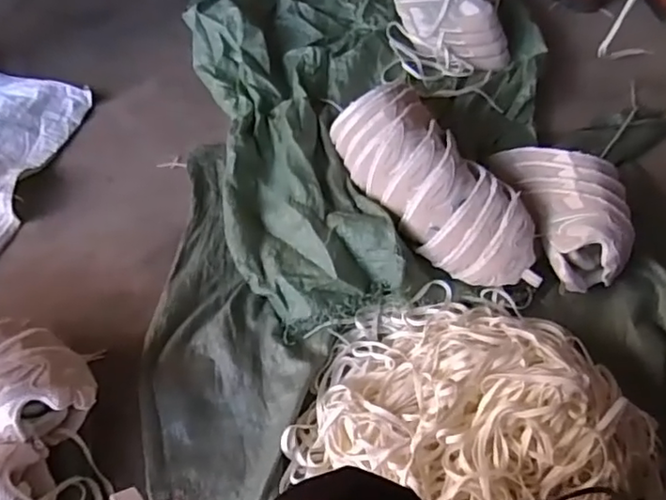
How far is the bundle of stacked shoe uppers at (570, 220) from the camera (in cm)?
95.2
